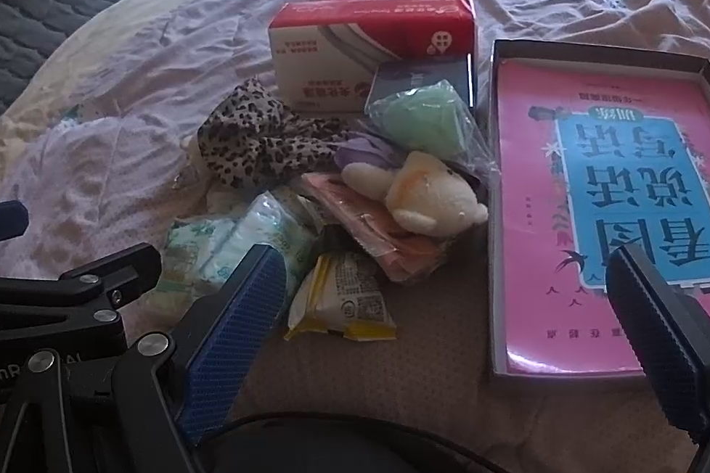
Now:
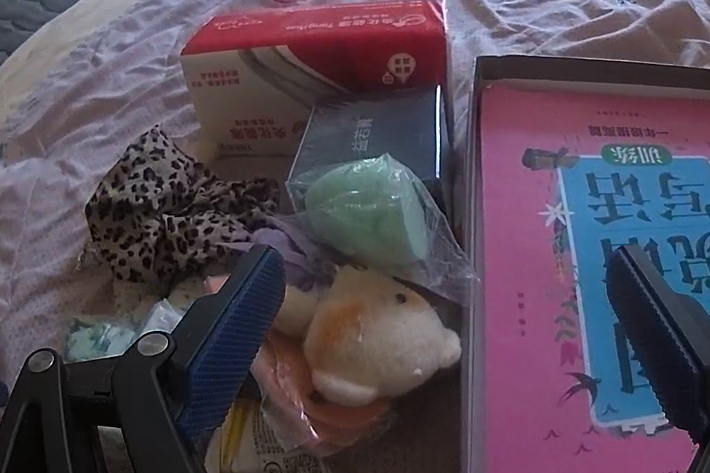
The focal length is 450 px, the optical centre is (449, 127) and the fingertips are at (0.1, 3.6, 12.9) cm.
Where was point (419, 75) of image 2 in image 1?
[454, 48]
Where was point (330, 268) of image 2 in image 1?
[401, 157]
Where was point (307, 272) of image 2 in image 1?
[385, 160]
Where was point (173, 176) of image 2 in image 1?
[270, 111]
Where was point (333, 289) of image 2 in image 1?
[405, 165]
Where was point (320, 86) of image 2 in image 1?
[380, 55]
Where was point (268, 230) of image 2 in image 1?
[352, 140]
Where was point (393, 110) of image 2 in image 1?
[436, 70]
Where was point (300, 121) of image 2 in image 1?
[361, 82]
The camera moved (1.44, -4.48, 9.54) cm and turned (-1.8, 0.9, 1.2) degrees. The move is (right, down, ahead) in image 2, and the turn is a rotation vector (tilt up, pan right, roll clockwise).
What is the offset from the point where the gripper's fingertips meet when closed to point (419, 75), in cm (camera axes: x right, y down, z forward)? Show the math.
Same point in image 1: (454, 48)
Lens distortion: small
Without the rotation = (454, 48) rotated by (1.8, -0.9, -1.2) degrees = (445, 33)
Parallax in y = 33 - 75 = -42 px
Pixels from centre = 33 - 127 = -94 px
Depth = (focal length * move down - pixels from centre * move ahead) / parallax = (450 * (-4.48) - (-94) * 9.54) / (-42) = (-2016 - (-896.76)) / (-42) = -1119.24 / (-42) = 26.6 cm
Right of the camera = (x - centre x) * depth / focal length = (419 - 449) * 26.6 / 450 = -1.8 cm
Down from the camera = (y - centre y) * depth / focal length = (75 - 127) * 26.6 / 450 = -3.1 cm
From the fingertips = (right, down, depth) - fingertips = (-1.8, -3.1, 26.6) - (0.1, 3.6, 12.9) = (-1.9, -6.7, 13.7) cm
Would closing now pinch that exact spot? no
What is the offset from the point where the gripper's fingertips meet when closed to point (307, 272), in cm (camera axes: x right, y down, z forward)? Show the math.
Same point in image 1: (385, 160)
Lens distortion: too large to triangulate
Depth by eye: about 16.2 cm
Right of the camera: about -5.5 cm
Down from the camera: about 5.6 cm
From the fingertips = (right, down, depth) - fingertips = (-5.5, 5.6, 16.2) - (0.1, 3.6, 12.9) = (-5.6, 2.0, 3.3) cm
Would closing now pinch that exact spot? no
